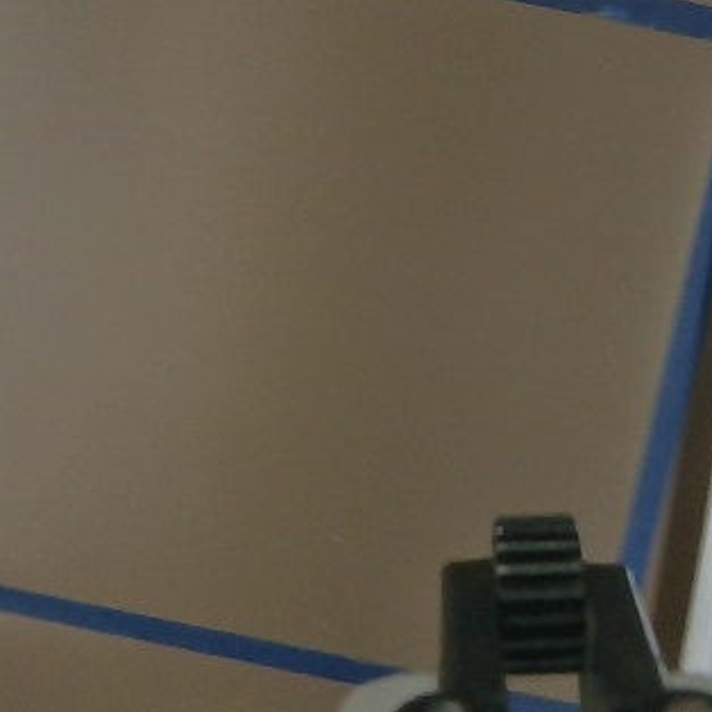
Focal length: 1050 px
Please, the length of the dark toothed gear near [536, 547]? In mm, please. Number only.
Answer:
21
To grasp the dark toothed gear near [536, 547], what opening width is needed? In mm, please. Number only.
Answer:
12
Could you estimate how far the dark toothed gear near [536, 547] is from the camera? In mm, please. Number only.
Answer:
146
